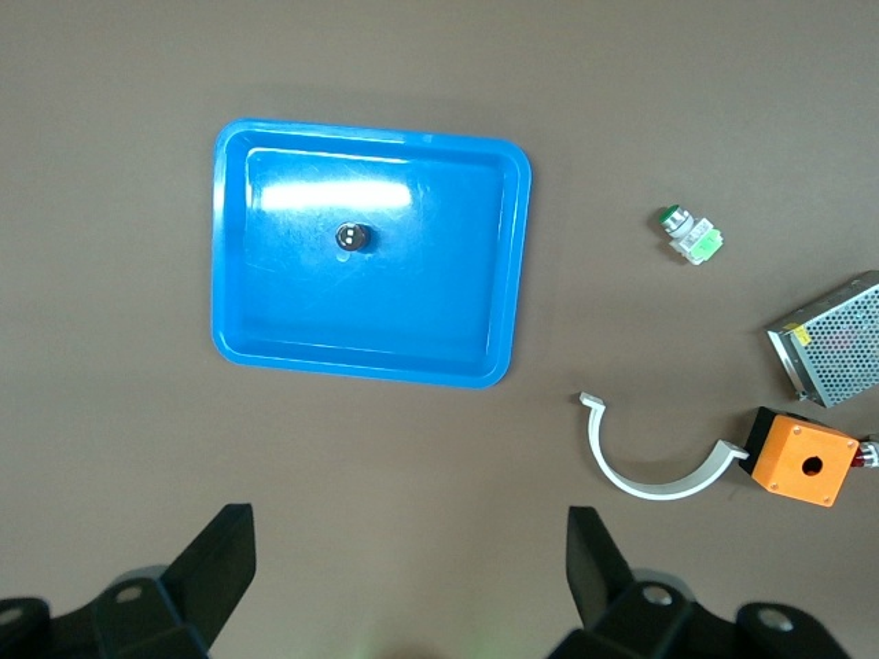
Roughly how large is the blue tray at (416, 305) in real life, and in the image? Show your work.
Real size ≈ 33.4 cm
Opposite edges: (213, 240), (521, 266)
Size in the image = √((521 − 213)² + (266 − 240)²) = 309 px
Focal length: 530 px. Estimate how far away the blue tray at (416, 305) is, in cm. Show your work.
Distance from the camera = focal length × real size / size in the image = 530 × 33.4 / 309 = 57.3 cm
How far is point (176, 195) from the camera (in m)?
0.59
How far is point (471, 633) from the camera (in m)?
0.68
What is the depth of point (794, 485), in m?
0.56
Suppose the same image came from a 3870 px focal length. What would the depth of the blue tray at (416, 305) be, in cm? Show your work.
Distance from the camera = focal length × real size / size in the image = 3870 × 33.4 / 309 = 418.3 cm
